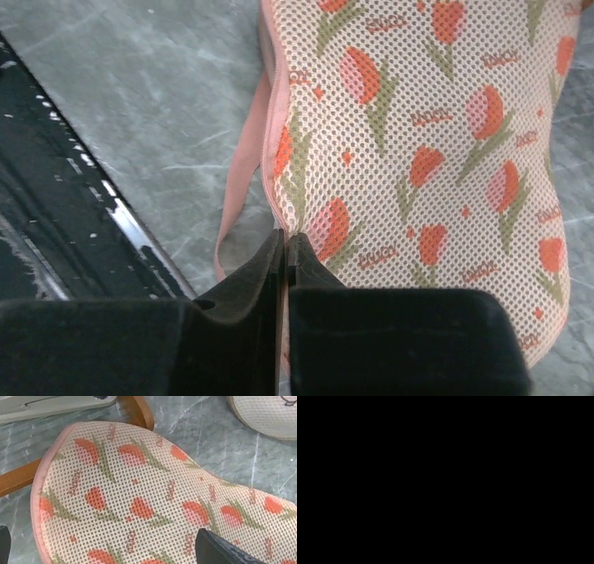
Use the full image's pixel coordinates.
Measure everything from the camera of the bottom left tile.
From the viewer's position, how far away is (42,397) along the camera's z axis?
0.36 metres

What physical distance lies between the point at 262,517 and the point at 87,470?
189 millimetres

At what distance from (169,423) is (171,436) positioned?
17 mm

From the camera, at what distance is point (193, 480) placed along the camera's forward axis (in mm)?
363

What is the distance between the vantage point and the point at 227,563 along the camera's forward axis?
0.11 m

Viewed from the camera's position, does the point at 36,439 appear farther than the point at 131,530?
Yes

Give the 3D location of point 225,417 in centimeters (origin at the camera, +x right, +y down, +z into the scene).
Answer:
(9.6, -7.8, 45.8)

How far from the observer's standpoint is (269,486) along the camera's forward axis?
0.44 m

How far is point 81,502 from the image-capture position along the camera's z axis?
31.9 cm

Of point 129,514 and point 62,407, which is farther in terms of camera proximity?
point 62,407

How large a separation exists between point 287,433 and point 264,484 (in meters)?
0.07

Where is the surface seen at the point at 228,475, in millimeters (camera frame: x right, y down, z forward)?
(95, -5, 434)

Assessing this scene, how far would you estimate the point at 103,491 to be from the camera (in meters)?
0.33

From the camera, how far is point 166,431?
431 millimetres

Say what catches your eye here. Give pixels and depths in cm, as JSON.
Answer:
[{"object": "bag", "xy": [163, 512], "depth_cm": 34.1}]

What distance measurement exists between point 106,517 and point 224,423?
21.3cm

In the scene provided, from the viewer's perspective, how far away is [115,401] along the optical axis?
41.5cm

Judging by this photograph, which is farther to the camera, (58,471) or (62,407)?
(62,407)
